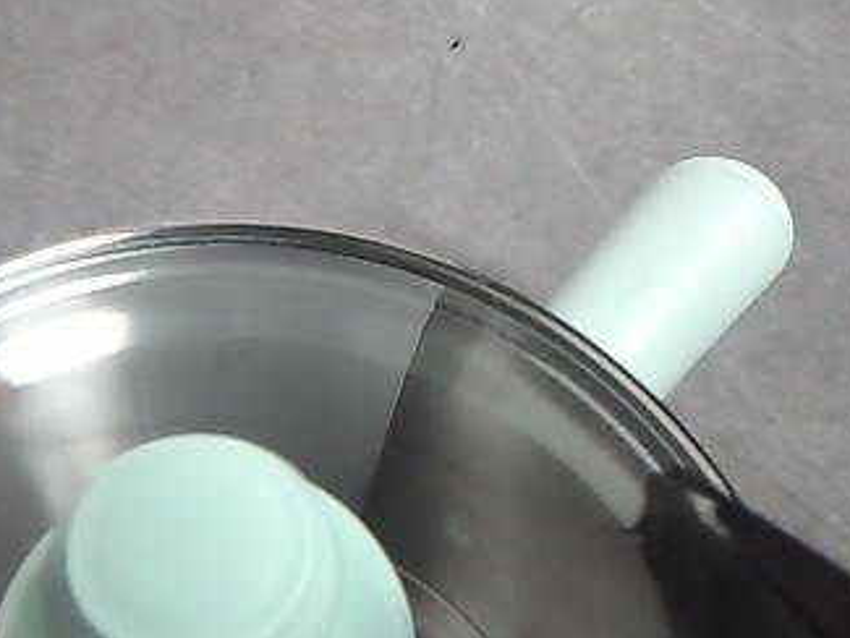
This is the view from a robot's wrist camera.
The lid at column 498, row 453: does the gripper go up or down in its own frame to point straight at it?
down
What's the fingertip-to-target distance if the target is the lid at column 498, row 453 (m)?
0.071
